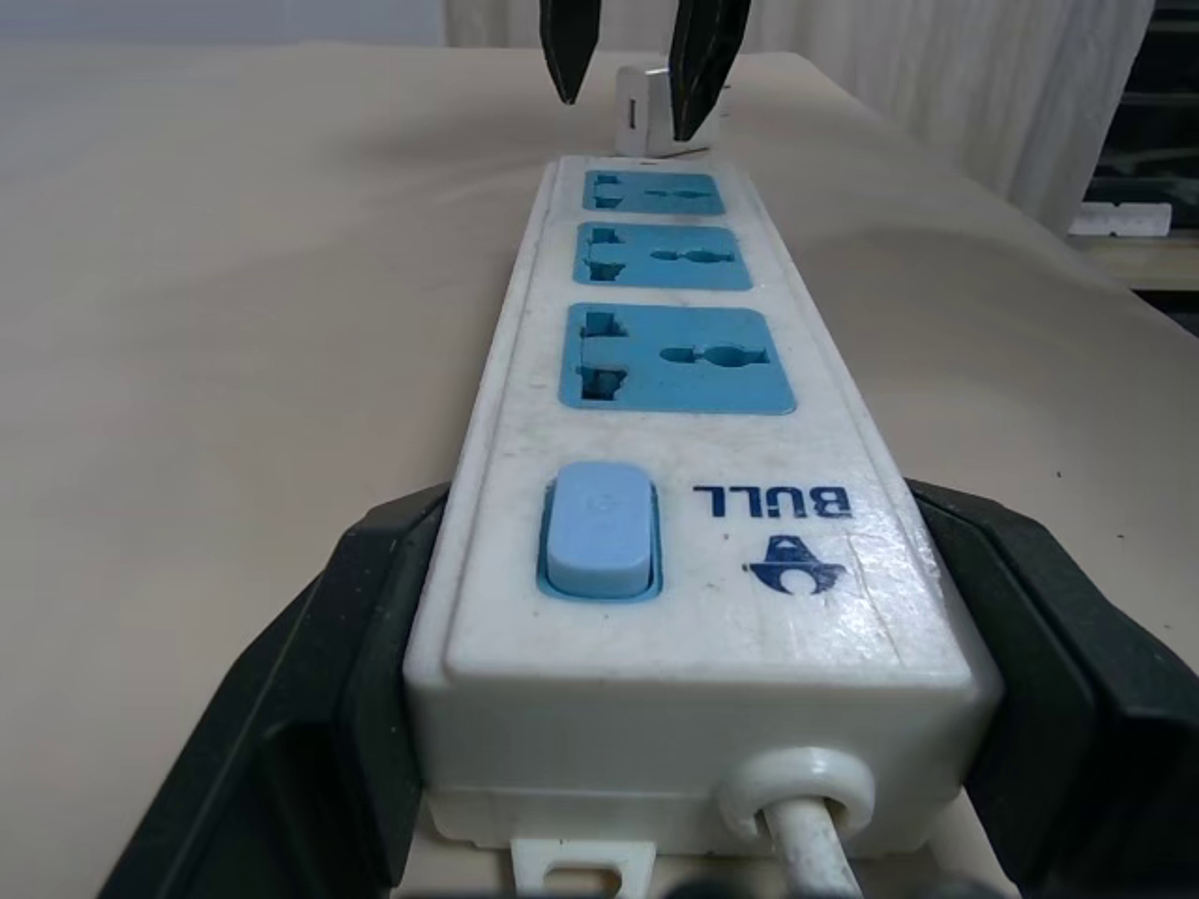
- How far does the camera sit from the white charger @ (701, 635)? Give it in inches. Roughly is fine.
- approximately 3 inches
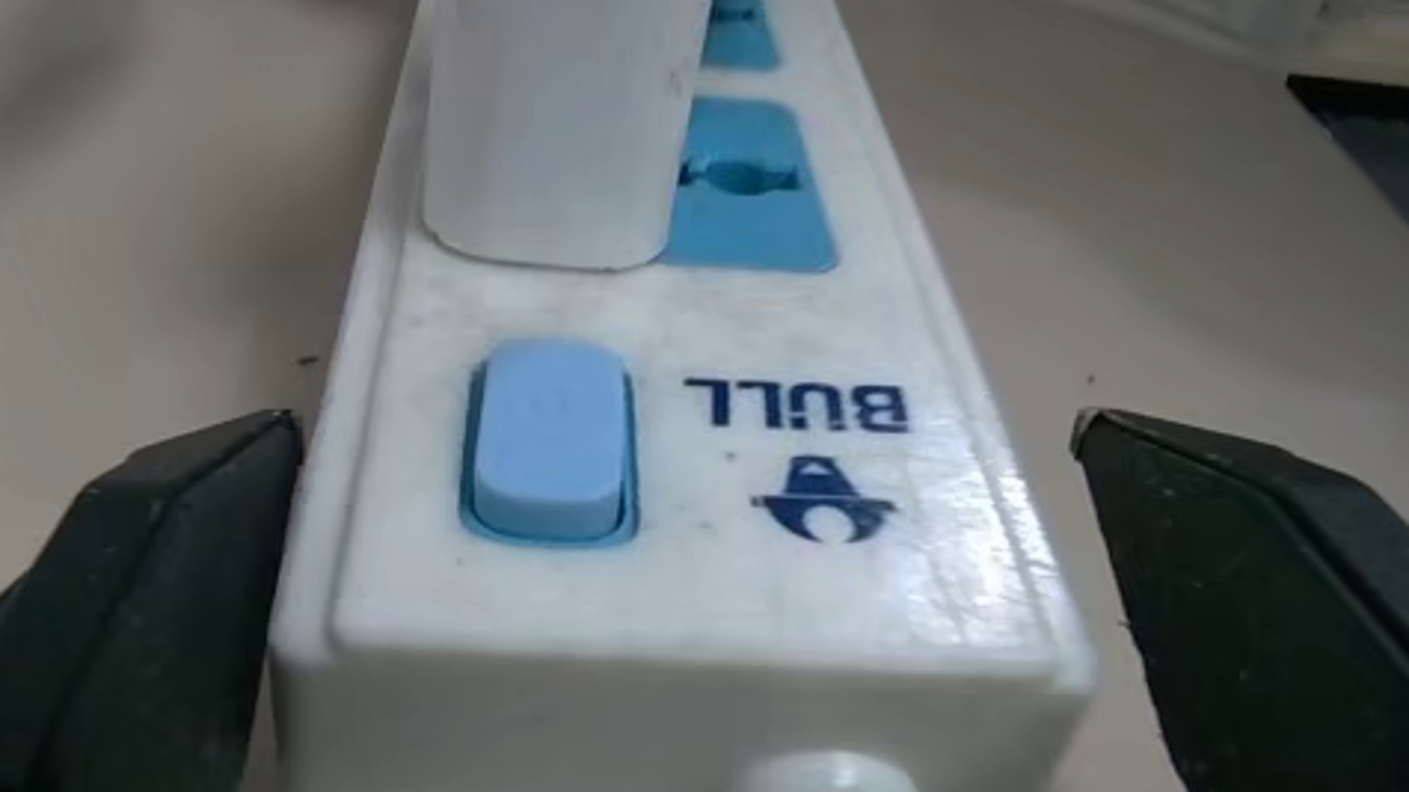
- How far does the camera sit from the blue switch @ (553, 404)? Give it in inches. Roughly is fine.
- approximately 4 inches
